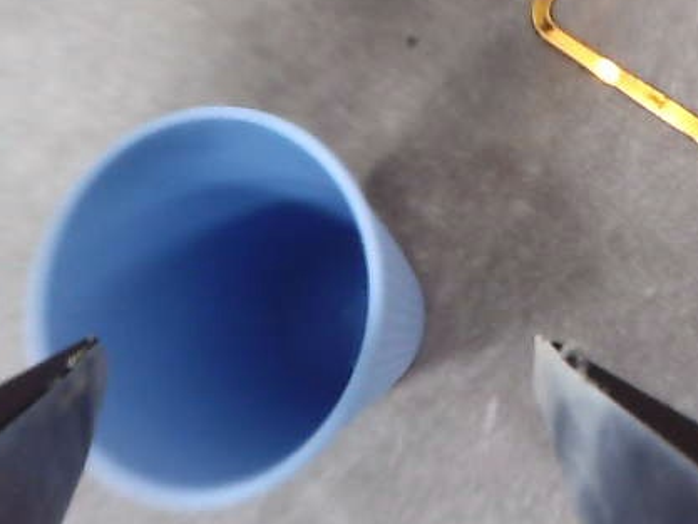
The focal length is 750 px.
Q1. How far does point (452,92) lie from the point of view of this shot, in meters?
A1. 0.258 m

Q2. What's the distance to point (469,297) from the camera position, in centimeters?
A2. 24.9 cm

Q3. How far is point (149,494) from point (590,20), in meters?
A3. 0.197 m

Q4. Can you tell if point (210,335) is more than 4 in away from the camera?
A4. Yes

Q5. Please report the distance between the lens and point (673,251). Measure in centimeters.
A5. 23.2 cm

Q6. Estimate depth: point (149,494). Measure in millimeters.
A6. 157 mm

